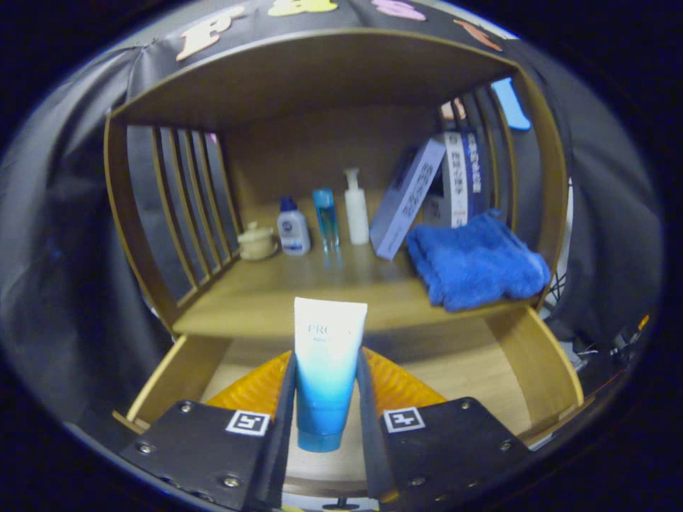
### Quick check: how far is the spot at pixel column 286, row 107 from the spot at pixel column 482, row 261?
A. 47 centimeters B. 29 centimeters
A.

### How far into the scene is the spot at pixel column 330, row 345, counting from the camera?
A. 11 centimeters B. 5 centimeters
A.

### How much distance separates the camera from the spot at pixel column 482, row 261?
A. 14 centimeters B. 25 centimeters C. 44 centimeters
B.

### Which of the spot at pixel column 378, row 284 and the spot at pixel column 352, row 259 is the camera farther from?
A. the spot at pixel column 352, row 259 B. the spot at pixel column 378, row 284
A.

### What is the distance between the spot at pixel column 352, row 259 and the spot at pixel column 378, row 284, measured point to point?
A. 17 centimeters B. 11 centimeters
B.

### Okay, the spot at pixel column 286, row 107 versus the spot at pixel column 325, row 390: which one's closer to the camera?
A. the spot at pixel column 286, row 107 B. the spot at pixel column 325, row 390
B.

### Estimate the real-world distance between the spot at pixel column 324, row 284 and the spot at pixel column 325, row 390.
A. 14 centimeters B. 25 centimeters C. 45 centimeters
B.

